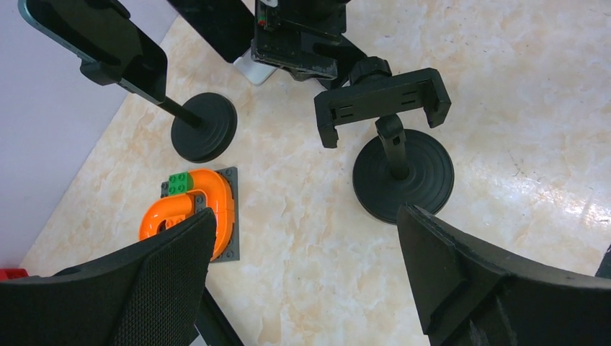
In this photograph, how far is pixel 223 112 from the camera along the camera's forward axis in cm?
46.1

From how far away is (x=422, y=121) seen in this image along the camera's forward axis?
374 mm

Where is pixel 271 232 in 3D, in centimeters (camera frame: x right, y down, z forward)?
(-4.9, 7.6, 40.1)

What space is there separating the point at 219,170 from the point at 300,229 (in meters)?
0.149

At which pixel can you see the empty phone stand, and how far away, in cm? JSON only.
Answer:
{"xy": [382, 97], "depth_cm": 17.6}

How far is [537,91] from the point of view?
1.114ft

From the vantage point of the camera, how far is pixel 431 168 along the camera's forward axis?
34.3 cm

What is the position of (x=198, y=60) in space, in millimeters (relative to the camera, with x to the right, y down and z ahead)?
(-192, -192, 532)

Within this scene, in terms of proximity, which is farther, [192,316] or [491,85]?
[491,85]

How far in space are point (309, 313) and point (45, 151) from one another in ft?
1.641

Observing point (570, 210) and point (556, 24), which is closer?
point (570, 210)

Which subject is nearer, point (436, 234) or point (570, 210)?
point (436, 234)

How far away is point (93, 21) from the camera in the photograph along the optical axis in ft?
0.900

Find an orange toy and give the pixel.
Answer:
[191, 209]

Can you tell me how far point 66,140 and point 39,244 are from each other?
19.4cm

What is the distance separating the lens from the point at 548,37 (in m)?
0.351

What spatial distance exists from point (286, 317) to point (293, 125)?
0.245 meters

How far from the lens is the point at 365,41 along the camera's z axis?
430mm

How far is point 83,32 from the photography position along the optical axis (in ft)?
0.861
